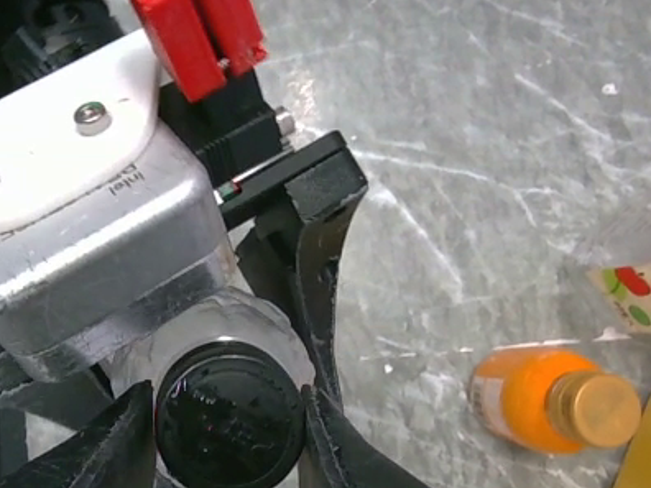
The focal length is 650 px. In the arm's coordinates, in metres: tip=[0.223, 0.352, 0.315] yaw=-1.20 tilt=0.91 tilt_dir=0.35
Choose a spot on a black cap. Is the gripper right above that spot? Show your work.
Black cap: pixel (230, 424)
Where the gripper would land: (225, 401)
Error right in the picture ≈ 0.001 m
Error up in the picture ≈ -0.003 m
Picture right, in the arm's axes = (cos(yaw), sin(yaw)) = (cos(-1.20), sin(-1.20)) = (0.362, -0.932)
Picture up, in the arm's axes = (-sin(yaw), cos(yaw)) = (0.932, 0.362)
Move = error right × picture right + error up × picture up = 0.001 × (0.362, -0.932) + (-0.003) × (0.932, 0.362) = (-0.002, -0.002) m
New position = tip + move = (0.223, 0.352) + (-0.002, -0.002) = (0.221, 0.350) m
Length of the move = √((-0.002)² + (-0.002)²) = 0.003 m
Lined up (within 0.02 m)? 0.003 < 0.02, so yes
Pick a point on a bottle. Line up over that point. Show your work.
Bottle: pixel (549, 400)
Where the gripper would land: (225, 401)
Error right in the picture ≈ 0.174 m
Error up in the picture ≈ -0.016 m
Picture right, in the arm's axes = (cos(yaw), sin(yaw)) = (cos(-1.20), sin(-1.20)) = (0.362, -0.932)
Picture up, in the arm's axes = (-sin(yaw), cos(yaw)) = (0.932, 0.362)
Move = error right × picture right + error up × picture up = 0.174 × (0.362, -0.932) + (-0.016) × (0.932, 0.362) = (0.048, -0.168) m
New position = tip + move = (0.223, 0.352) + (0.048, -0.168) = (0.271, 0.184) m
Length of the move = √(0.048² + (-0.168)²) = 0.175 m
Lined up to begin with (within 0.02 m)? 0.175 ≥ 0.02, so no
